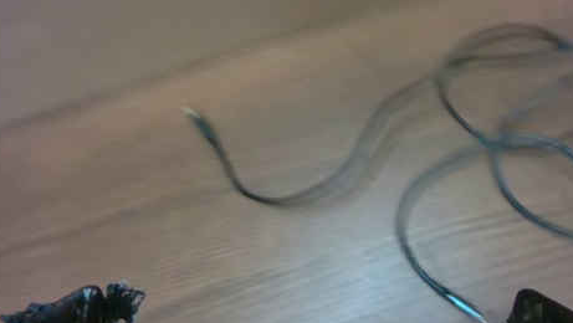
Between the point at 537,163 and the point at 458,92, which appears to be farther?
the point at 458,92

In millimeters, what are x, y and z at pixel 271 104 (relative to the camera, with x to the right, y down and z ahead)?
(-15, -60, 431)

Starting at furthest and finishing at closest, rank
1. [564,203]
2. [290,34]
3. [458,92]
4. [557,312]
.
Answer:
[290,34], [458,92], [564,203], [557,312]

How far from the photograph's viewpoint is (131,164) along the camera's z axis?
45.3 cm

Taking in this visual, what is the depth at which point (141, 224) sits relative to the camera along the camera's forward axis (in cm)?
42.0

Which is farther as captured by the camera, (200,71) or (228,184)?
(200,71)

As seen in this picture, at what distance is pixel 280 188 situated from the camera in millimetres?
391

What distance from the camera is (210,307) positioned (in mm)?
366

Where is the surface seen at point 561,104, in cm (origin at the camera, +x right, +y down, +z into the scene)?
(24.8, -5.1, 34.4)

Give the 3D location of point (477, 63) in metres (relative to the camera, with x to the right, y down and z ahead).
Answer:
(0.189, -0.096, 0.383)

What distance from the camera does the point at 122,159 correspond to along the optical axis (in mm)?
459

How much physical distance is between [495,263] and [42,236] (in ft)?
1.472

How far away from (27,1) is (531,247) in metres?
0.489

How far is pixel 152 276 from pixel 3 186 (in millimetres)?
240

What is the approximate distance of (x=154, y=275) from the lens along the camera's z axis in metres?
0.394

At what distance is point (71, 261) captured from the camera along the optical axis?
1.399ft

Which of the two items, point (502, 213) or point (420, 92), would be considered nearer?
point (502, 213)

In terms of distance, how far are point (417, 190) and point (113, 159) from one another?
12.91 inches

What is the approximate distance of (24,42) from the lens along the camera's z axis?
424 millimetres

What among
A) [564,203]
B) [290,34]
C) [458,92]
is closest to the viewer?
[564,203]

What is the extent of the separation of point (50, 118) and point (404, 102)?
426 mm

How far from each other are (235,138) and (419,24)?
23.0 cm

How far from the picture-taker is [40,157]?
0.495 metres
